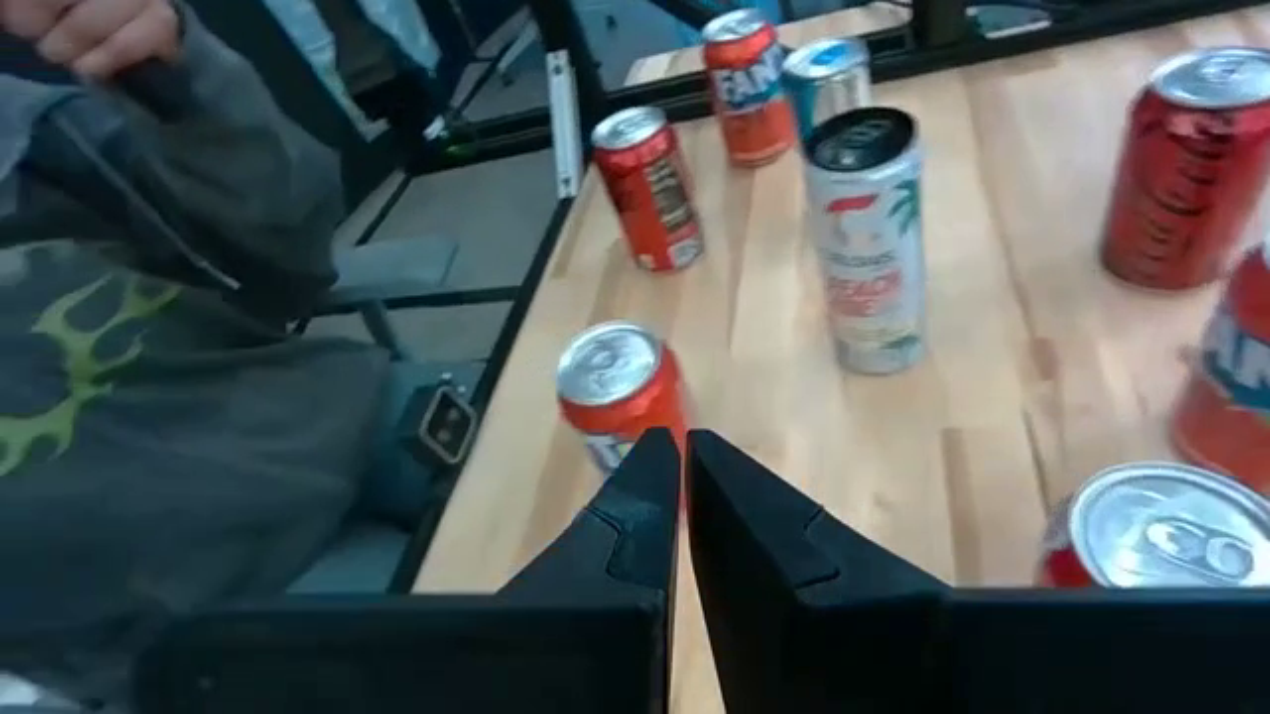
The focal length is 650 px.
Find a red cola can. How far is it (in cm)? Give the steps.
Pixel: (1193, 167)
Opposite edges: (1166, 287), (1220, 48)
Apparent size = √((1220 - 1166)² + (287 - 48)²) = 245 px
True size ≈ 12.6 cm
Depth = focal length × true size / apparent size = 650 × 12.6 / 245 = 33.4 cm
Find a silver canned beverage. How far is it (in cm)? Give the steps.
Pixel: (862, 165)
Opposite edges: (816, 242), (921, 239)
Apparent size = √((921 - 816)² + (242 - 239)²) = 105 px
True size ≈ 5.3 cm
Depth = focal length × true size / apparent size = 650 × 5.3 / 105 = 32.8 cm
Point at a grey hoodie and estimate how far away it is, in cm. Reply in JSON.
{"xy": [187, 419], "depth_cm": 49.1}
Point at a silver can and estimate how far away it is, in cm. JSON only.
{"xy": [1165, 522], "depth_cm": 19.1}
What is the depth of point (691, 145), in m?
0.680
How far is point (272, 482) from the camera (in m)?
0.517
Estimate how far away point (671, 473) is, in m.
0.086
